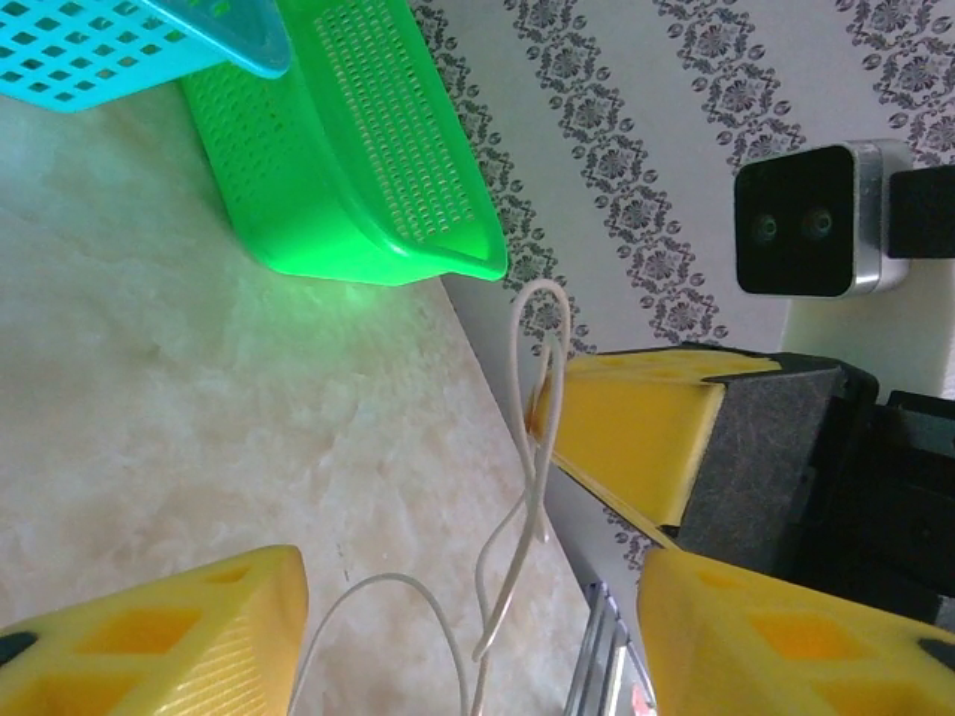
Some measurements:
Am I to the right of the green basket near (x=349, y=178), meaning I should slide left? -> yes
How far does the hand need to go straight ahead to be even with the light blue basket near (x=75, y=55) in inches? Digits only. -> 7.5
Looking at the image, is the light blue basket near (x=75, y=55) situated on the gripper's left or right? -> left
need the TCP aimed at the green basket near (x=349, y=178), camera frame up or down? -> up
What is the depth gap between the gripper fingertips and the green basket near (x=349, y=178), along the approach direction only in inches? Digits only. -> 9.1
